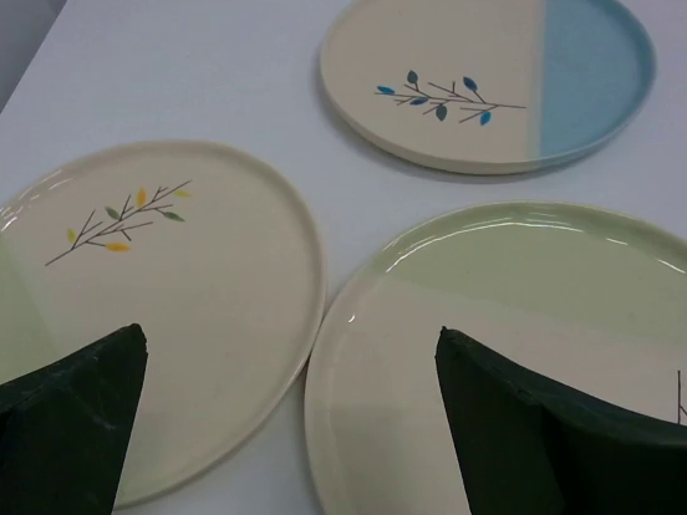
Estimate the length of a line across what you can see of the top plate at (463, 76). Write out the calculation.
Real size ≈ 21.2 cm
Edge pixels: (322, 78), (652, 78)
Size in the image = 652 - 322 = 330 px
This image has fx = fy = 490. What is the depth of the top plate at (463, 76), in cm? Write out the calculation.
Depth = focal length × real size / size in the image = 490 × 21.2 / 330 = 31.5 cm
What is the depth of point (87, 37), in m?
0.41
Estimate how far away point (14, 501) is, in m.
0.08
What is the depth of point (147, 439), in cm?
21.8
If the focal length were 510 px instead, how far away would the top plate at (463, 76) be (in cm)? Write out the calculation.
Depth = focal length × real size / size in the image = 510 × 21.2 / 330 = 32.8 cm
